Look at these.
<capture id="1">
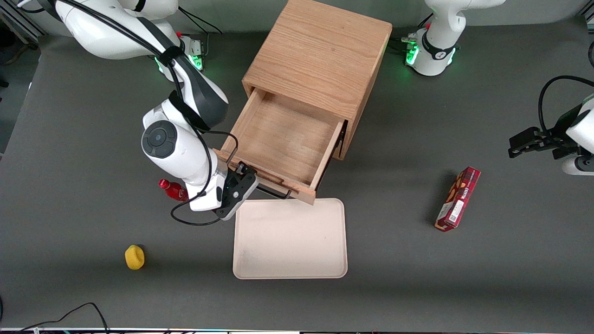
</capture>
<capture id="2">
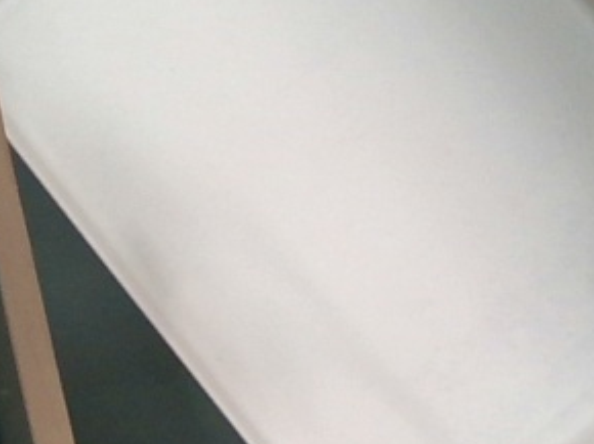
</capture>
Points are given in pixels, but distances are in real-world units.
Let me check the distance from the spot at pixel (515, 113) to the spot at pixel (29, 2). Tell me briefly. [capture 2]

Looks like 25.5 cm.

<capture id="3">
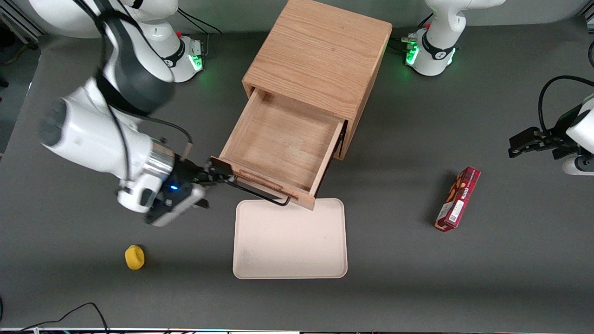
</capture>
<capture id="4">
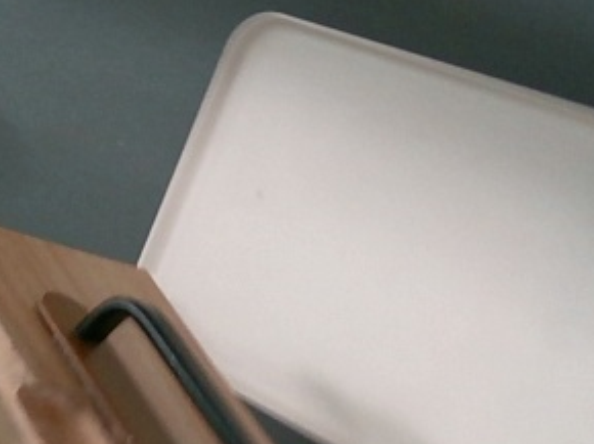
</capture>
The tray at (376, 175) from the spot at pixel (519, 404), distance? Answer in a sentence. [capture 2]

The distance is about 13.0 cm.

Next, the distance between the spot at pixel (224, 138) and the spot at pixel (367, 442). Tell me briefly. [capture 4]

About 25.1 cm apart.

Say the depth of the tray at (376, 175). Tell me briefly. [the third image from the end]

Maybe 38.8 cm.

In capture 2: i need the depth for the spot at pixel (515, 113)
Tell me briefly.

About 38.3 cm from the camera.

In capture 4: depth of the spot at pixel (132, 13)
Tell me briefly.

65.8 cm.

